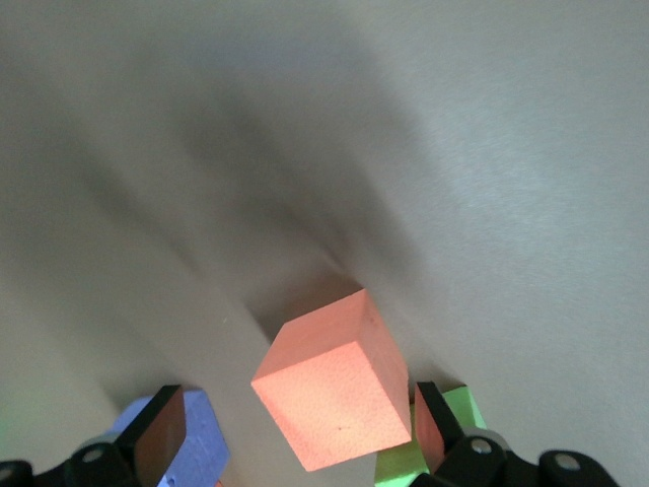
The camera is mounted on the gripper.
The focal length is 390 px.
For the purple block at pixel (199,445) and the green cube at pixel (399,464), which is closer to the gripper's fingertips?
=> The green cube.
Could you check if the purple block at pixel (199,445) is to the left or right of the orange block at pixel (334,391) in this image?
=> Left.
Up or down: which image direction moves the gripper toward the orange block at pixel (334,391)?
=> Down.
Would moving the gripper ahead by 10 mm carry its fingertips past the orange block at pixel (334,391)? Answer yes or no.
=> No.
